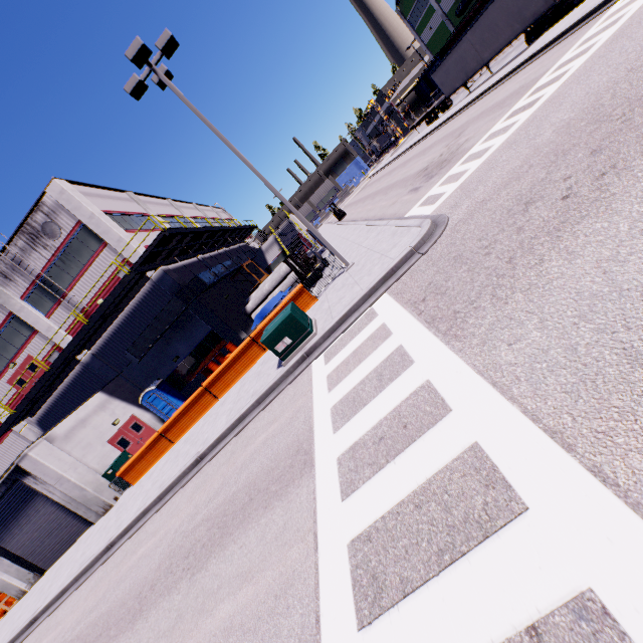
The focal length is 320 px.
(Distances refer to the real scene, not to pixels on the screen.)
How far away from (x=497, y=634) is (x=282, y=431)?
5580 mm

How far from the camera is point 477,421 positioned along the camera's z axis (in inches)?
137

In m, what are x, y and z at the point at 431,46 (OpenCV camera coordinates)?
(17.65, -44.10, 51.59)

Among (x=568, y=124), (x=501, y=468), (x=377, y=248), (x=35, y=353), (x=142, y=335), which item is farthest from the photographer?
(x=35, y=353)

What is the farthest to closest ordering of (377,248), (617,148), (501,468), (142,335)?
(142,335) > (377,248) > (617,148) > (501,468)

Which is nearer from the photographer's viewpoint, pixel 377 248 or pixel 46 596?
pixel 377 248

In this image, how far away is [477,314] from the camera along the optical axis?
4828 mm

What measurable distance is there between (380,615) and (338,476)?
1869mm

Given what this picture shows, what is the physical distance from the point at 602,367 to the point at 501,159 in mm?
8442

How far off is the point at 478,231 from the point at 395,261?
2438mm

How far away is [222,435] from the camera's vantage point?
10234 millimetres

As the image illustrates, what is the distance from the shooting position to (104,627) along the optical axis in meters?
7.16

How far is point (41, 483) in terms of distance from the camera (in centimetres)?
1591

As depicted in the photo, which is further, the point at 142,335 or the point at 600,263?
the point at 142,335

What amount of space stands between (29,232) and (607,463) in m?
27.6

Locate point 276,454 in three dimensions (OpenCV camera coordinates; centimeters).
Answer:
(-93, 278, 671)

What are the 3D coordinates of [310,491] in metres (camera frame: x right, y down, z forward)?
(-0.16, 2.59, 4.88)

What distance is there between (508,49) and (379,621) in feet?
140

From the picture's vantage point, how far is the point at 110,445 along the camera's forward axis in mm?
18562

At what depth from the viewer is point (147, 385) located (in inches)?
917

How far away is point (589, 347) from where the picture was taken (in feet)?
10.2

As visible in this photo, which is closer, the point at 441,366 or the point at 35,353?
the point at 441,366

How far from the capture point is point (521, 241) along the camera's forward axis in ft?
17.5
